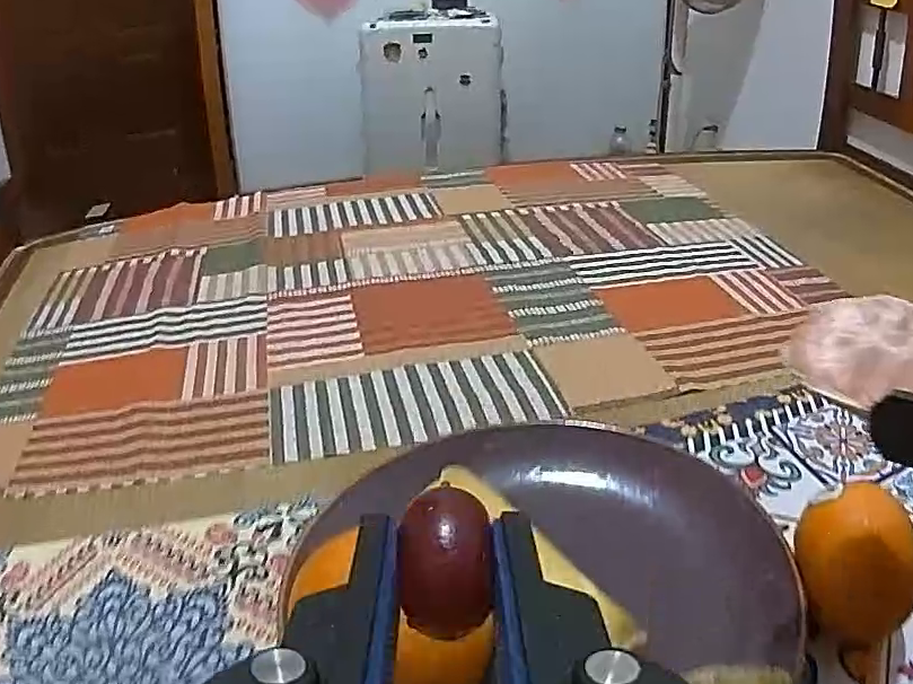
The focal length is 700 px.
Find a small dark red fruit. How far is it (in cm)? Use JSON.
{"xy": [445, 529], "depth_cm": 10.9}
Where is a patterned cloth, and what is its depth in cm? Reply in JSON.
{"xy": [394, 310], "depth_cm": 84.7}
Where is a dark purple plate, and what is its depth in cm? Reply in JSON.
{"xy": [651, 525], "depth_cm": 27.7}
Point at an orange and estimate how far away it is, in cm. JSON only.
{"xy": [858, 560], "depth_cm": 20.2}
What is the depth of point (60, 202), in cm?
237.3
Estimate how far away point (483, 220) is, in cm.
109.2
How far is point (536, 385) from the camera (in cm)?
70.3
